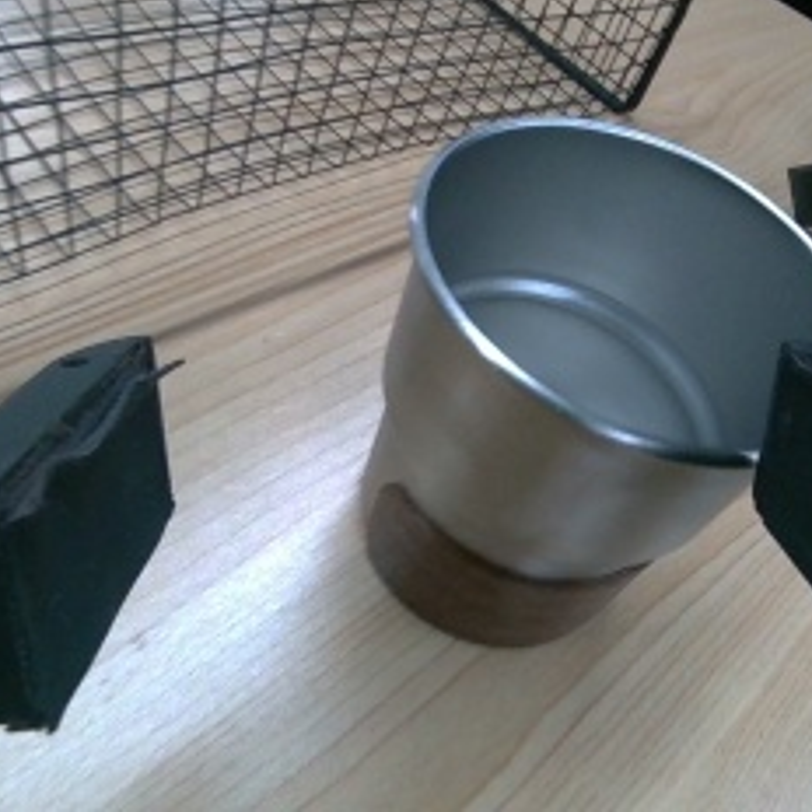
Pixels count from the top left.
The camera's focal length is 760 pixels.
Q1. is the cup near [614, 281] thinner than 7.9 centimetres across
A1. Yes

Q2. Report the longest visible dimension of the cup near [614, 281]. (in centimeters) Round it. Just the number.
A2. 11

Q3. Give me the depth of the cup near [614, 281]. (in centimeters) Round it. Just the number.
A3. 17

